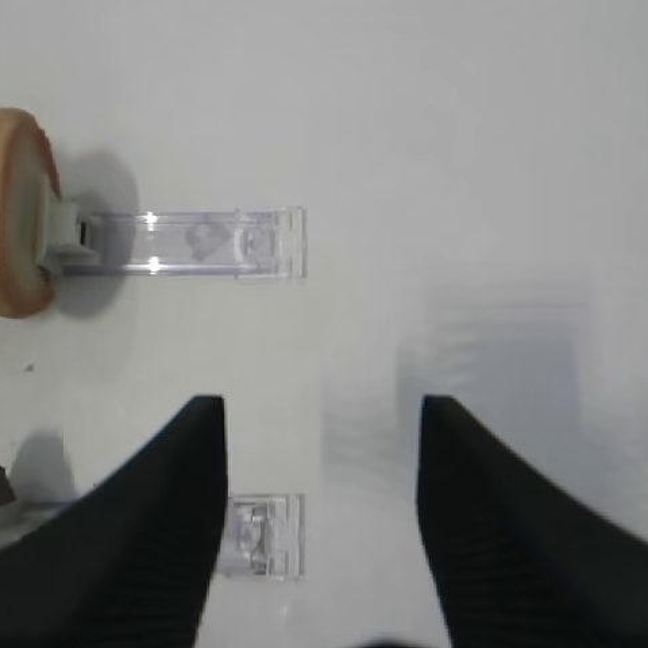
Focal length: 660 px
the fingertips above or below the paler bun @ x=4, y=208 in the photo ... below
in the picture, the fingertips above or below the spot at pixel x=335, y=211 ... below
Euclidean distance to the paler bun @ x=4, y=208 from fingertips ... 20.0 cm
